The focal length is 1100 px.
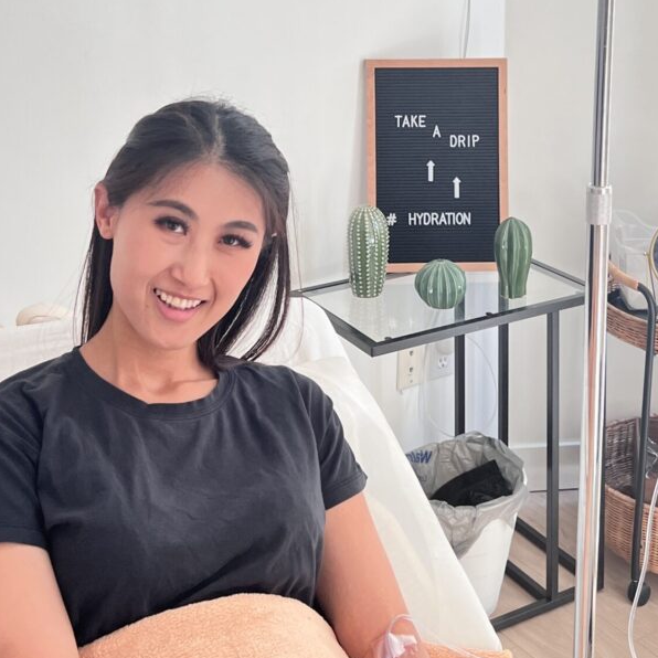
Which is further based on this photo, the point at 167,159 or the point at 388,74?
the point at 388,74

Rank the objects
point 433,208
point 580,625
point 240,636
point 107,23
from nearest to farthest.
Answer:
point 240,636 → point 580,625 → point 107,23 → point 433,208

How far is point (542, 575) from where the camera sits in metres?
2.20

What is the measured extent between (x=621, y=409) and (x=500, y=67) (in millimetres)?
871

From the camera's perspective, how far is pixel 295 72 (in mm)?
1999

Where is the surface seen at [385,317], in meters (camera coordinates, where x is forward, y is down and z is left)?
(1.91, -0.02, -0.10)

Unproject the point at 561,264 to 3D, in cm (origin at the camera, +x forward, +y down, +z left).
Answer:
(237, -14, -51)

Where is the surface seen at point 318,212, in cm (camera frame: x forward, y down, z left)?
(212, -23, 2)

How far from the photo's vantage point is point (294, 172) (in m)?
2.06

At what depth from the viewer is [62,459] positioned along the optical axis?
3.32 ft

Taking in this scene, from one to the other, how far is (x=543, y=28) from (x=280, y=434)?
137 cm

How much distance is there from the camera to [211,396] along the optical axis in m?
1.12

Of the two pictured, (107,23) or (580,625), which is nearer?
(580,625)

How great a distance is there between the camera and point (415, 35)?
82.9 inches

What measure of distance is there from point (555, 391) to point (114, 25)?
1.01m

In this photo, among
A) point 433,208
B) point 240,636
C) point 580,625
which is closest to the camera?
point 240,636

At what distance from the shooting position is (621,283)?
2.12 meters

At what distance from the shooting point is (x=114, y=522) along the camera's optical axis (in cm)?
100

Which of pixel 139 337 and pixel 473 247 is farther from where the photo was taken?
pixel 473 247

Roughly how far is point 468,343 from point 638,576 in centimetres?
58

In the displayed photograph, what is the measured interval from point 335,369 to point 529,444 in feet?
3.93

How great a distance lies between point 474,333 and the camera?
233 centimetres

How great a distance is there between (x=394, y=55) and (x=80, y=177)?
663mm
